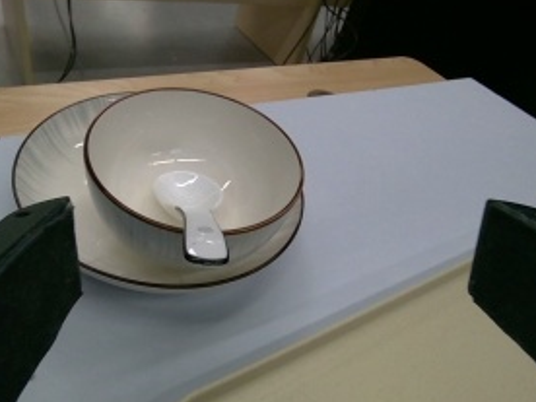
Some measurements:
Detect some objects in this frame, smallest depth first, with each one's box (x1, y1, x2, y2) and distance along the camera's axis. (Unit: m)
1. white bowl: [84, 89, 303, 266]; 0.251 m
2. white spoon: [153, 171, 229, 266]; 0.252 m
3. white plate: [12, 95, 305, 291]; 0.269 m

